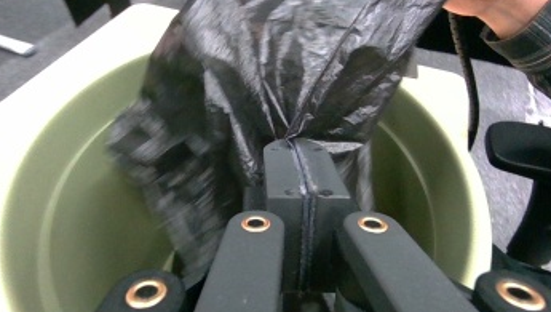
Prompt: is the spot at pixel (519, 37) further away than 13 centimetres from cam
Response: yes

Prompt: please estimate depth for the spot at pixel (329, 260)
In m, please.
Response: The camera is 0.084 metres from the spot at pixel (329, 260).

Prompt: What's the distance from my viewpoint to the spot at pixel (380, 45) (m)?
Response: About 0.118 metres from the camera.

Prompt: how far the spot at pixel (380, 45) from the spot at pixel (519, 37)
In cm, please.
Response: Around 25.9 centimetres.

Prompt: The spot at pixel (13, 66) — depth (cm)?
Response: The spot at pixel (13, 66) sits about 150.4 centimetres away.

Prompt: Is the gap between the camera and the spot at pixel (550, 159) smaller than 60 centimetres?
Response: yes

